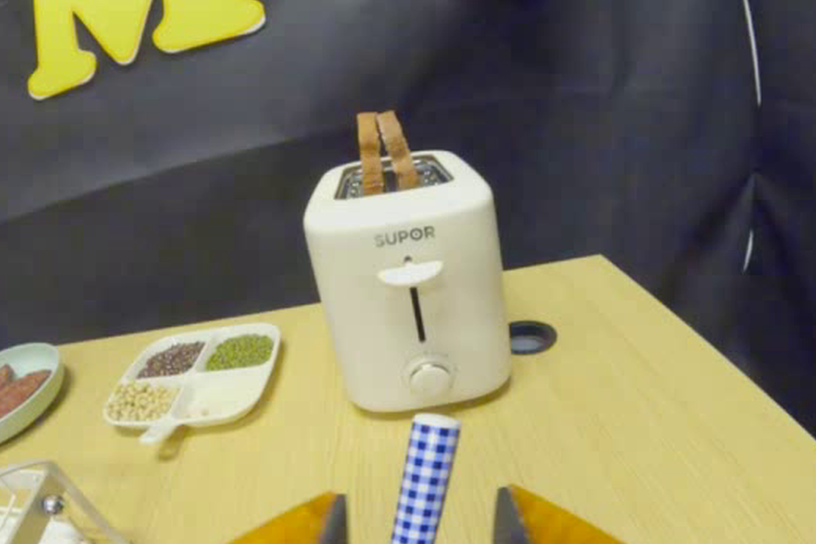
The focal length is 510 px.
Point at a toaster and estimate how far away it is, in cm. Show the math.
Pixel: (400, 242)
Endpoints: (321, 298), (501, 265)
Span in pixels = √((501 - 321)² + (298 - 265)²) = 183 px
Actual span ≈ 11.6 cm
Depth = focal length · actual span / span in pixels = 510 · 11.6 / 183 = 32.3 cm
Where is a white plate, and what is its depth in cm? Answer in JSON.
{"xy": [36, 356], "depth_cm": 49.1}
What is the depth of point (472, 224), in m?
0.302
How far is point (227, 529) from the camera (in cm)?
26.6
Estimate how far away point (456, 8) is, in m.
0.513
